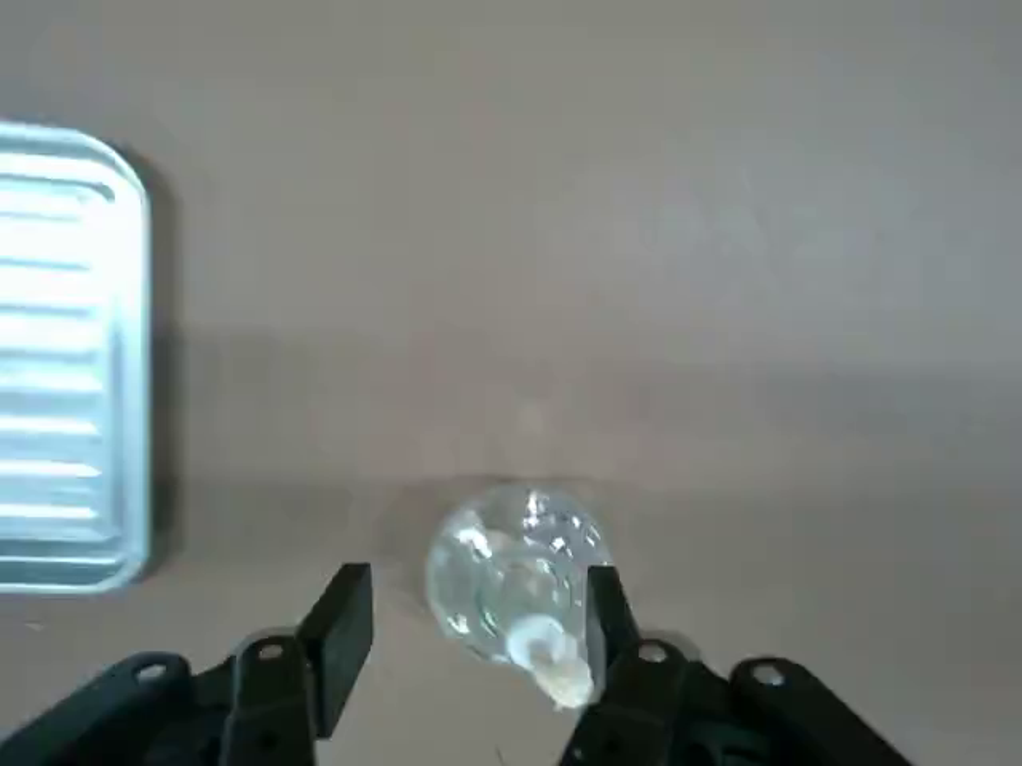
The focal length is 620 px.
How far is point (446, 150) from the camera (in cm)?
27.4
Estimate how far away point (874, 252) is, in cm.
29.7
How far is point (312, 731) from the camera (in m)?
0.086
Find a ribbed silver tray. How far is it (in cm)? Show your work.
Position in the image: (72, 198)
Edge pixels: (75, 131), (75, 591)
Size in pixels = 591 − 131 = 460 px
Actual size ≈ 19.9 cm
Depth = focal length × actual size / size in pixels = 620 × 19.9 / 460 = 26.8 cm
